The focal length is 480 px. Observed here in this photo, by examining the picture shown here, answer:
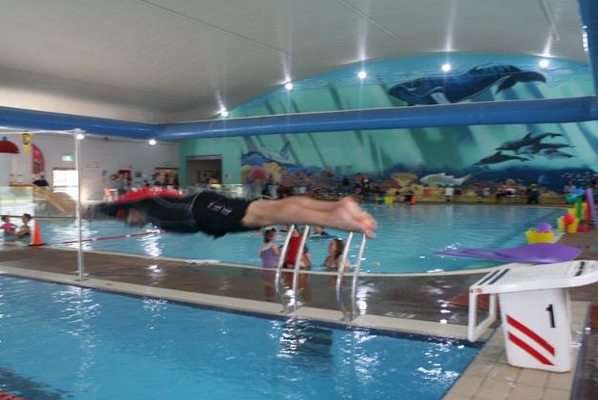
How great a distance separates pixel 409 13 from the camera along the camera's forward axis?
1698 cm

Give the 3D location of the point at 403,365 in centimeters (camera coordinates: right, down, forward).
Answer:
(85, 136, 391)

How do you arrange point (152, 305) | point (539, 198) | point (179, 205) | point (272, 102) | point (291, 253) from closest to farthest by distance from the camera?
point (179, 205) < point (152, 305) < point (291, 253) < point (539, 198) < point (272, 102)

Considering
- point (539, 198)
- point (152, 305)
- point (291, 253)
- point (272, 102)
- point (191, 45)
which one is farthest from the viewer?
point (272, 102)

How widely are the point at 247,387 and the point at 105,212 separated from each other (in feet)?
6.04

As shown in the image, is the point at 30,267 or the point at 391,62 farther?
the point at 391,62

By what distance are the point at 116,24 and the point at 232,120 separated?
20.1 ft

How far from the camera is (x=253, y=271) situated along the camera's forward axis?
24.8 ft

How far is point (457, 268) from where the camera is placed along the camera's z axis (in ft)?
27.8

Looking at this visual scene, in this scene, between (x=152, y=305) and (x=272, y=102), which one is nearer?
(x=152, y=305)

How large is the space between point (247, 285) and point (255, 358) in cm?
246

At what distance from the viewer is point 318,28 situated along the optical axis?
59.9 feet

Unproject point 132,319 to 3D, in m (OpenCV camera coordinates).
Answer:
(-1.84, 1.32, 5.31)

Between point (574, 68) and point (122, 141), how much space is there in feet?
73.9

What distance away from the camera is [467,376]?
3418mm

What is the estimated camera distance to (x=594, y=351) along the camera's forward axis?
3808 mm

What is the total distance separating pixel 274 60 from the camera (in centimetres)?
2171

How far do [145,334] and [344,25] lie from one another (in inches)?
625

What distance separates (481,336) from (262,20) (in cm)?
1476

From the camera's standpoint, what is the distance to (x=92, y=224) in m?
16.8

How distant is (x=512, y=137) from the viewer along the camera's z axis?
22400 millimetres

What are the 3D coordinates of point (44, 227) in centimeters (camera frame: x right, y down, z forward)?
(-833, 92, 1579)
